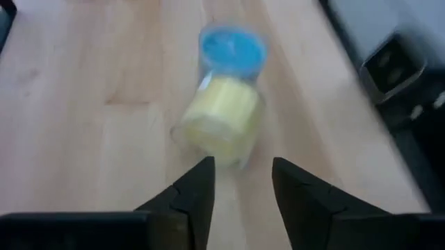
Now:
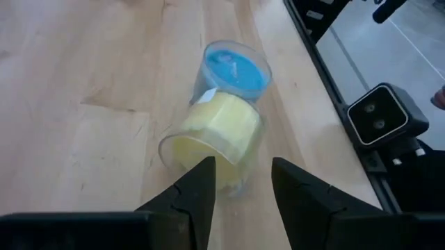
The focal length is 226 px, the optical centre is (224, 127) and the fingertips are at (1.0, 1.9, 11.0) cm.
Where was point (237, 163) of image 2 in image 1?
[239, 141]
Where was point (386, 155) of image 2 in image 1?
[409, 105]
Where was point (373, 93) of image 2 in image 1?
[386, 46]
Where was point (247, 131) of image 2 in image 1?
[245, 111]
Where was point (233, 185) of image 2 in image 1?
[241, 159]
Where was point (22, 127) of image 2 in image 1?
[60, 134]
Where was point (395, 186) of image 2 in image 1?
[421, 135]
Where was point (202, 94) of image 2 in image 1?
[202, 80]
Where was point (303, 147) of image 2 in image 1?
[314, 109]
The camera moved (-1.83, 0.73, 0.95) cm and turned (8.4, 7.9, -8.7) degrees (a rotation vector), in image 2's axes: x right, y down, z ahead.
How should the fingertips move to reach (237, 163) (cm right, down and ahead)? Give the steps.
Match in image 1: (239, 141)
Lens distortion: small
Without the rotation = (239, 141) rotated by (-8.4, -7.9, 8.7) degrees = (203, 175)
Shift in x = 203 − 237 = -34 px
Pixels from centre = 203 − 224 = -21 px
Depth = (focal length × move right − pixels from centre × move ahead) / shift = (226 × (-1.83) − (-21) × 0.95) / (-34) = (-413.58 − (-19.95)) / (-34) = -393.63 / (-34) = 11.6 cm
Right of the camera = (x − centre x) × depth / focal length = (237 − 224) × 11.6 / 226 = 0.7 cm
Down from the camera = (y − centre y) × depth / focal length = (163 − 127) × 11.6 / 226 = 1.8 cm
From the fingertips = (right, down, depth) − fingertips = (0.7, 1.8, 11.6) − (1.0, 1.9, 11.0) = (-0.3, -0.1, 0.6) cm
Is that point where the fingertips would close? maybe
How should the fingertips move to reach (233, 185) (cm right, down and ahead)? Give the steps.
Match in image 1: (241, 159)
Lens distortion: small
Without the rotation = (241, 159) rotated by (-8.4, -7.9, 8.7) degrees = (202, 194)
Shift in x = 202 − 233 = -31 px
Pixels from centre = 202 − 224 = -22 px
Depth = (focal length × move right − pixels from centre × move ahead) / shift = (226 × (-1.83) − (-22) × 0.95) / (-31) = (-413.58 − (-20.9)) / (-31) = -392.68 / (-31) = 12.7 cm
Right of the camera = (x − centre x) × depth / focal length = (233 − 224) × 12.7 / 226 = 0.5 cm
Down from the camera = (y − centre y) × depth / focal length = (185 − 127) × 12.7 / 226 = 3.3 cm
From the fingertips = (right, down, depth) − fingertips = (0.5, 3.3, 12.7) − (1.0, 1.9, 11.0) = (-0.5, 1.4, 1.7) cm
Is that point where the fingertips would close? no
